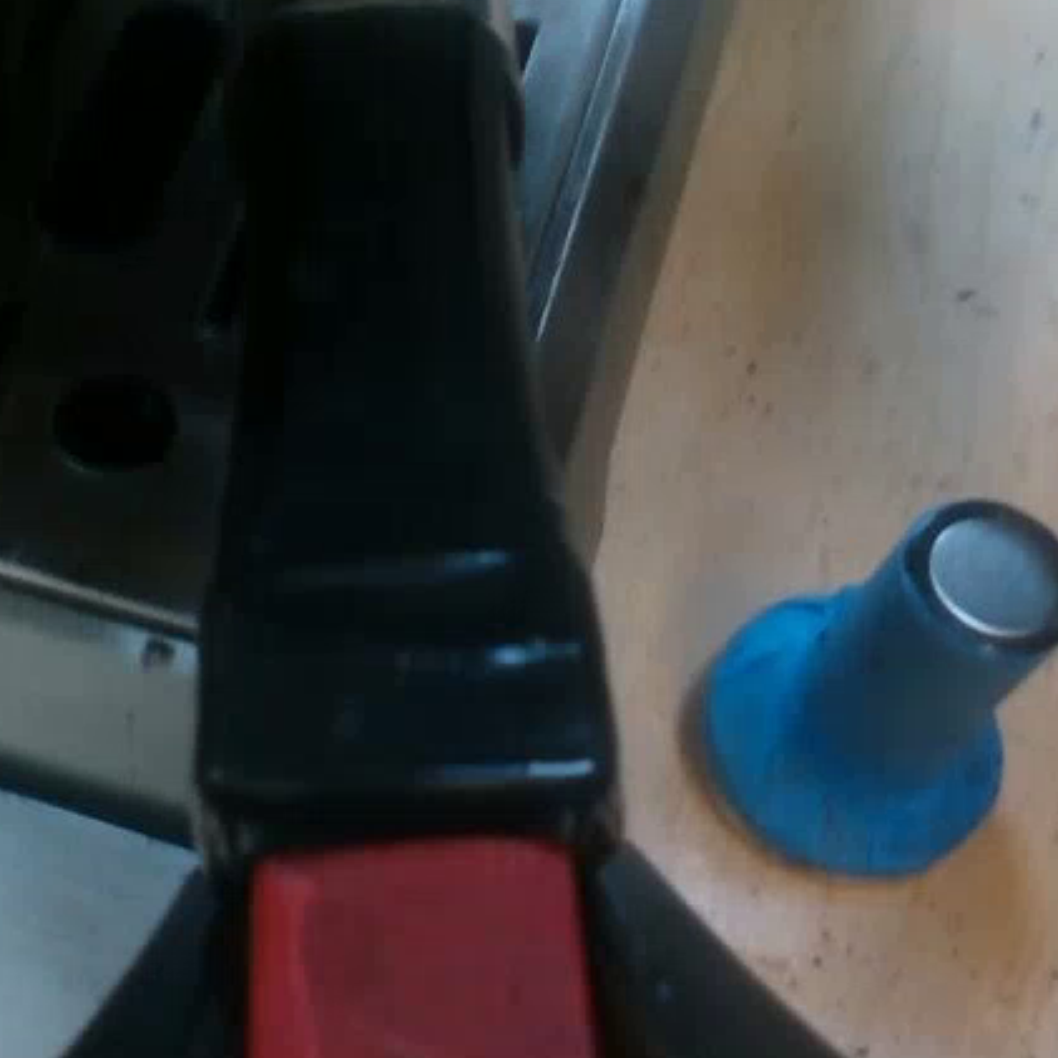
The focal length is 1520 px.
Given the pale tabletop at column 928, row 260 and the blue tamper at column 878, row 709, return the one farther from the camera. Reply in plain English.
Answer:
Of the pair the pale tabletop at column 928, row 260 and the blue tamper at column 878, row 709, the one farther out is the pale tabletop.
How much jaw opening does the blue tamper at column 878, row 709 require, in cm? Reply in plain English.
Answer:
The blue tamper at column 878, row 709 is approximately 4.3 centimeters in width.
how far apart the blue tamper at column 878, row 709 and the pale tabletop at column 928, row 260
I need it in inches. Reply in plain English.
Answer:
From the blue tamper at column 878, row 709 to the pale tabletop at column 928, row 260 it is 5.2 inches.
